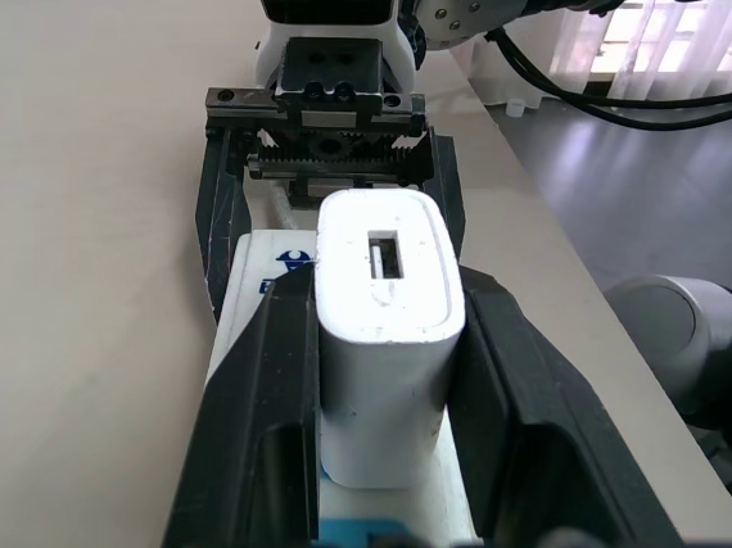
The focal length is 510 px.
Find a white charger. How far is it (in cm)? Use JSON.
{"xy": [391, 303], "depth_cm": 7.5}
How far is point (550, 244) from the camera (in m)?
0.202
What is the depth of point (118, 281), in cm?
17.7
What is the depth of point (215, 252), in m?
0.154
